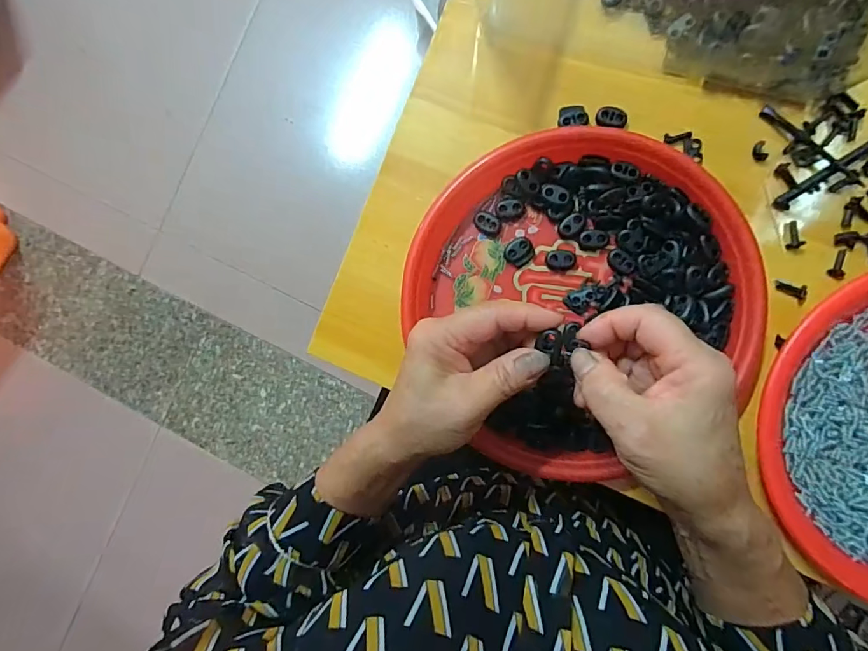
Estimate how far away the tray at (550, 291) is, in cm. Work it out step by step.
Endpoints: (399, 303), (767, 303)
True size ≈ 26.1 cm
Size in the image = 767 - 399 = 368 px
Focal length ≈ 480 px
Depth = focal length · true size / size in the image = 480 · 26.1 / 368 = 34.0 cm
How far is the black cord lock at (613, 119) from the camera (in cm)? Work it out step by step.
Endpoints: (595, 115), (627, 119)
True size ≈ 2.4 cm
Size in the image = √((627 - 595)² + (119 - 115)²) = 32 px
Depth = focal length · true size / size in the image = 480 · 2.4 / 32 = 36.0 cm
